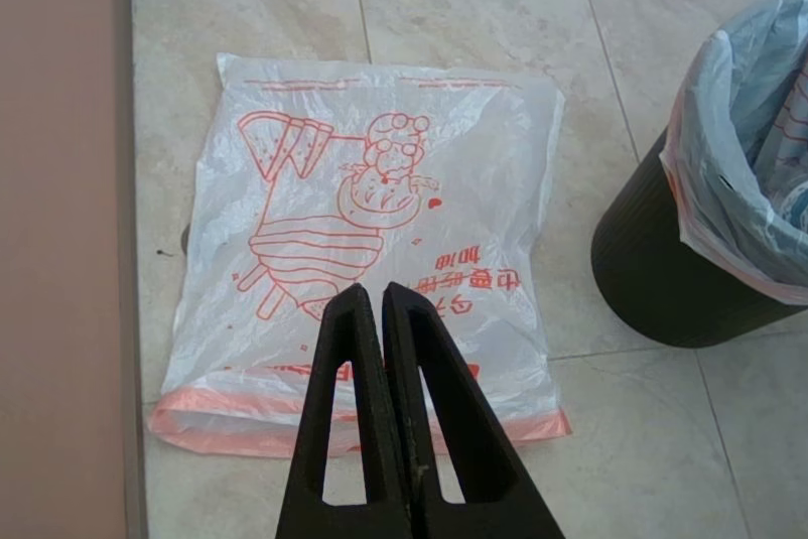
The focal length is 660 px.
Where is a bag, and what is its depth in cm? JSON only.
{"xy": [374, 166], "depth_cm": 74.2}
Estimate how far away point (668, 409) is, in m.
0.70
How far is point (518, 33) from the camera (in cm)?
87.4
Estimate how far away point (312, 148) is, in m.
0.75
